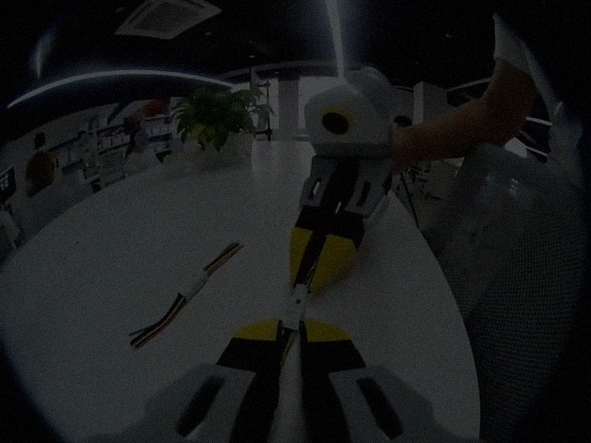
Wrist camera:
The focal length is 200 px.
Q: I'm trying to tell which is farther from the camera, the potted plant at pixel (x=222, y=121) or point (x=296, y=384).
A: The potted plant at pixel (x=222, y=121)
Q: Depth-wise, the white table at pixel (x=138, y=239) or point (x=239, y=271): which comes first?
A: Point (x=239, y=271)
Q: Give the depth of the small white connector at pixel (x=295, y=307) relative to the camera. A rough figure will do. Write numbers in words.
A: Thirteen centimetres
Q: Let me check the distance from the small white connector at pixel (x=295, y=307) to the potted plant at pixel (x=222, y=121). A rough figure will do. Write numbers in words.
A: Sixty-four centimetres
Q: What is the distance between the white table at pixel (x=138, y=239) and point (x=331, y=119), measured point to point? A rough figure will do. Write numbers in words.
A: Thirty centimetres
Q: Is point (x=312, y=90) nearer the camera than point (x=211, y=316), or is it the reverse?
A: Point (x=211, y=316)
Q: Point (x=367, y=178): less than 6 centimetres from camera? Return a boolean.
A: False
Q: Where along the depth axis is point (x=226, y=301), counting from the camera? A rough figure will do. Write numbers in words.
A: Fifteen centimetres
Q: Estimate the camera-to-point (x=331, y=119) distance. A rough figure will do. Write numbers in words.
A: Fourteen centimetres
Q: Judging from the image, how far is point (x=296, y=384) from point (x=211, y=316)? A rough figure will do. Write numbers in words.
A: Eight centimetres
